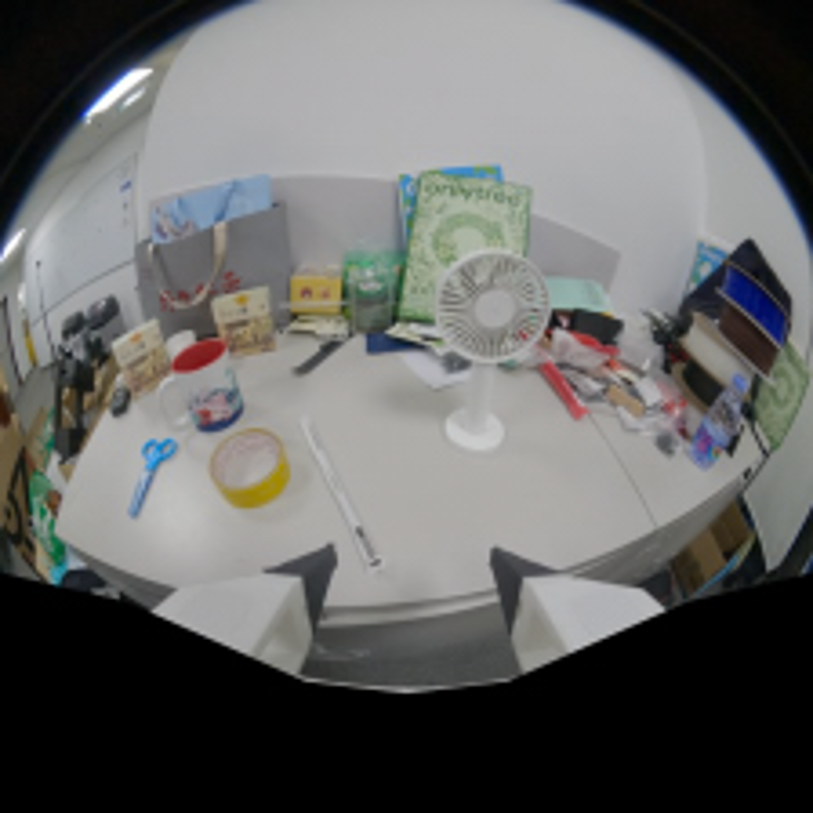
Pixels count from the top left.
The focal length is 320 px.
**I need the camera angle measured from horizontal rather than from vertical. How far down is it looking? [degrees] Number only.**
39

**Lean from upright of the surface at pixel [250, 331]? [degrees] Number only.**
3

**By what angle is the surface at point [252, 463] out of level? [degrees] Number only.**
2

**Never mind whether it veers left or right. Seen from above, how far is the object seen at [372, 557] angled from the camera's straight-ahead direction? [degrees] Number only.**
30

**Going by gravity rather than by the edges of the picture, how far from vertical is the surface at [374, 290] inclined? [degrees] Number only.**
9

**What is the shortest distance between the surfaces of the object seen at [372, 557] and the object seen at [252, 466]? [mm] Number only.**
29

